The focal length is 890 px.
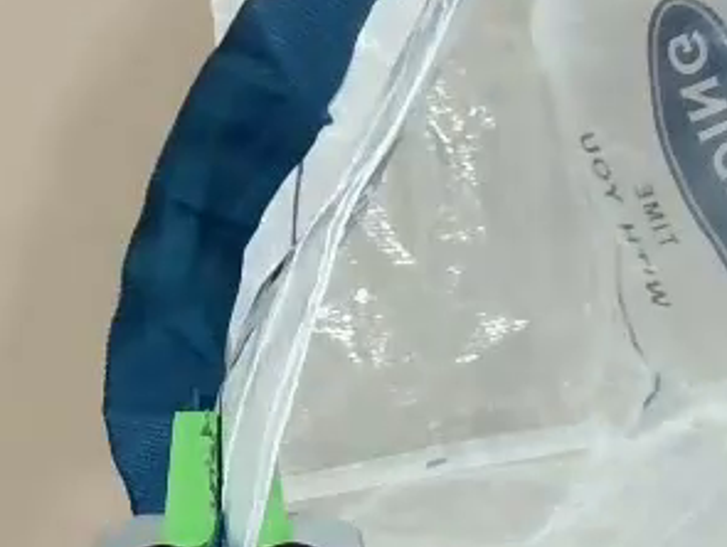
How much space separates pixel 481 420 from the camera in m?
0.413

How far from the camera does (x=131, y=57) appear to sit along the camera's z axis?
0.387 meters

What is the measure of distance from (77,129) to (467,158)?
0.176 meters

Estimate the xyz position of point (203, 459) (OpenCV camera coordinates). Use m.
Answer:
(-0.024, 0.028, 0.130)

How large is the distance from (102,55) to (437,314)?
193 millimetres

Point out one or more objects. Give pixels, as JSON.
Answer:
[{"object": "dark blue strap", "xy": [220, 195]}]

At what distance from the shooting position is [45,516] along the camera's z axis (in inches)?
14.60

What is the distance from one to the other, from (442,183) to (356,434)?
120 mm

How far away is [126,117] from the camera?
386 mm

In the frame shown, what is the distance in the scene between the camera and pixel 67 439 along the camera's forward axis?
14.76 inches

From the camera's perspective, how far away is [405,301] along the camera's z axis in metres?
0.402

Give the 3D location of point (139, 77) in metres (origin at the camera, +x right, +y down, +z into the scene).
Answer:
(-0.100, -0.089, 0.388)

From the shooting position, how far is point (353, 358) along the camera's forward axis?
398 mm

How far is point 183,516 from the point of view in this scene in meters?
0.121
